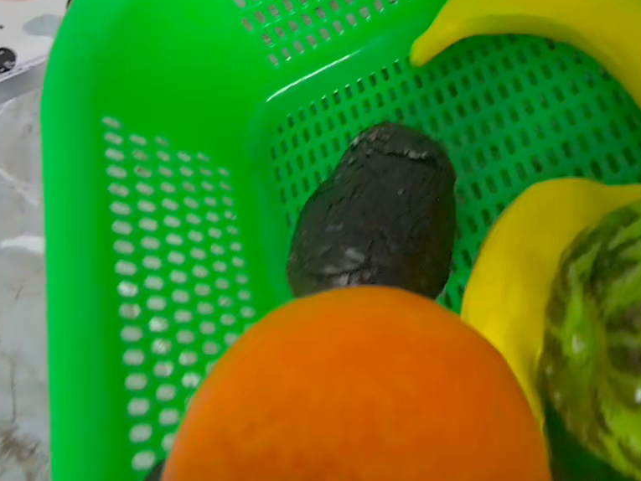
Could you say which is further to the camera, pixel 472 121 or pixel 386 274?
pixel 472 121

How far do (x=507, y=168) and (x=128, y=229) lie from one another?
0.150 meters

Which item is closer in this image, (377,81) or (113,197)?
(113,197)

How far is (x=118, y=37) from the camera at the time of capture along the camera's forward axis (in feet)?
0.719

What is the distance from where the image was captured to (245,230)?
262 millimetres

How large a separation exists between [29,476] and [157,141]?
0.572 ft

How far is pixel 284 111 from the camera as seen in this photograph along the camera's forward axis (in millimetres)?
280

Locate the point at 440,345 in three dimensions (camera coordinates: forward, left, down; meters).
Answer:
(0.080, -0.017, 0.013)

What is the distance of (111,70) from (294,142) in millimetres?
90

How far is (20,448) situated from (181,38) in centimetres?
21.0

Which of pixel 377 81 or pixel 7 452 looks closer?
pixel 377 81

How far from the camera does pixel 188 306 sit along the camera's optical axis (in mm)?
218

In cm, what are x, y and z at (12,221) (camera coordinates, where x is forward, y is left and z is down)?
(34.6, 18.1, -1.3)

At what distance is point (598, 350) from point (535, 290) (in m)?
0.042

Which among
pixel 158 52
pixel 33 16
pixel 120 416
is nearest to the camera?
pixel 120 416

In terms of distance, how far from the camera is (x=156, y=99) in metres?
0.237

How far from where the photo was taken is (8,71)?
15.99 inches

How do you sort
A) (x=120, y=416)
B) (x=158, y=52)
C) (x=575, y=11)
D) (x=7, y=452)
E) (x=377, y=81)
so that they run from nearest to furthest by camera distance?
(x=120, y=416)
(x=575, y=11)
(x=158, y=52)
(x=377, y=81)
(x=7, y=452)

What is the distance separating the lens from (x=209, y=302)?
228 mm

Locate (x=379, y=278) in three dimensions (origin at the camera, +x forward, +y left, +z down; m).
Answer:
(0.188, -0.020, 0.011)

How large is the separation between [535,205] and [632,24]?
73 millimetres

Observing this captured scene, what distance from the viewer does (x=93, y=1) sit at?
8.52 inches

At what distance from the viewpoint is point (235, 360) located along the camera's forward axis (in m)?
0.085
